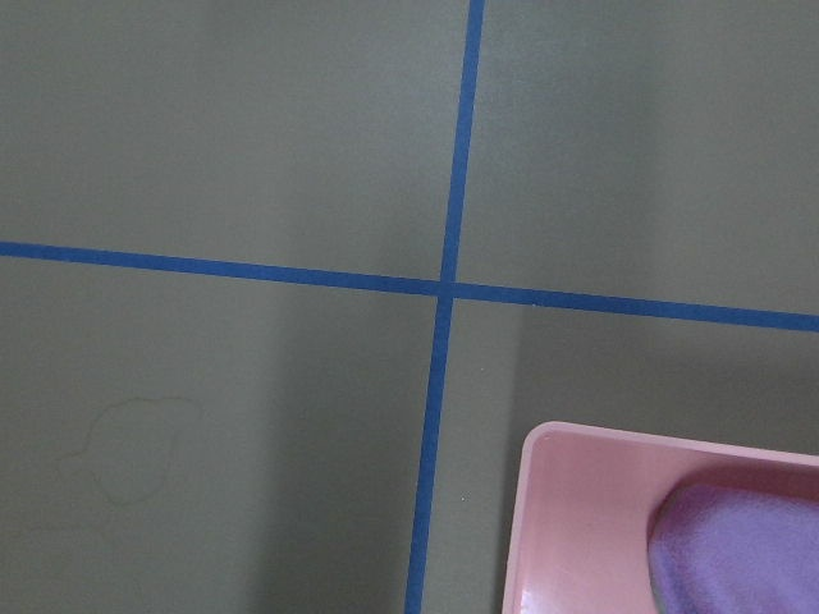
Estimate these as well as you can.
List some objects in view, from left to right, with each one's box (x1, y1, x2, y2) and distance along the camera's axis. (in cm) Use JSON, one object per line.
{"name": "pink plastic bin", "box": [503, 422, 819, 614], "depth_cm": 35.5}
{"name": "purple cloth", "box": [649, 485, 819, 614], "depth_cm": 31.5}

